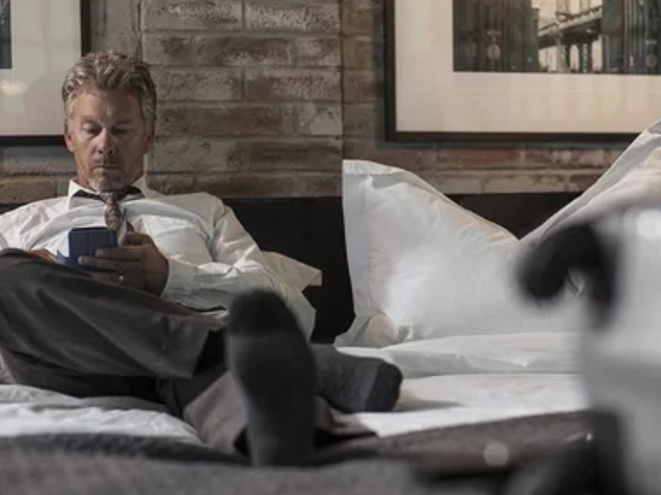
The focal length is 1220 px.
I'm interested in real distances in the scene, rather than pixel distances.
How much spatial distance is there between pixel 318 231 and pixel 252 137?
324mm

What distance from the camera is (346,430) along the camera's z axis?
168 cm

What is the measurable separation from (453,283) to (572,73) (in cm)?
109

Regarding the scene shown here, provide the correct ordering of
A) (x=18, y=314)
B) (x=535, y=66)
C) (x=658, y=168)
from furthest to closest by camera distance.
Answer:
(x=535, y=66) → (x=658, y=168) → (x=18, y=314)

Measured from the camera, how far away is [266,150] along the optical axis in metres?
3.13

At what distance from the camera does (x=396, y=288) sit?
106 inches

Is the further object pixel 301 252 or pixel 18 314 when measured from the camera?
pixel 301 252

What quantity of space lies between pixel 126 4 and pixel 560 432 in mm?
1950

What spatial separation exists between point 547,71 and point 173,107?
108cm

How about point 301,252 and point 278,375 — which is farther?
point 301,252

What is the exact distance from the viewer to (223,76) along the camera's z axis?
309 centimetres

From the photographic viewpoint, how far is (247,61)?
10.2 feet

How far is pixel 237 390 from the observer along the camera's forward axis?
1.67m

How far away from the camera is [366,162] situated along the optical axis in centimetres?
289

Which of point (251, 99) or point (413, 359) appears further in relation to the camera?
point (251, 99)

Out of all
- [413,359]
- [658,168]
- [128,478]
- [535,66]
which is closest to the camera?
[128,478]

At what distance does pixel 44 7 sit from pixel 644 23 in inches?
66.6

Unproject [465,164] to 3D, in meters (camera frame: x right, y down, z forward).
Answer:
(0.37, -0.23, 3.37)

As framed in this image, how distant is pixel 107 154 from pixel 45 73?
1.60 ft

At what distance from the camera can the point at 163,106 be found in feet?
10.1

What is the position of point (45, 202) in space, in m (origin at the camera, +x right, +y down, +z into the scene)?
(-0.63, -0.10, 2.74)

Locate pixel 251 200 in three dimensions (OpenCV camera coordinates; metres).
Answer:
(-0.19, -0.11, 2.97)

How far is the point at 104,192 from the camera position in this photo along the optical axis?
106 inches
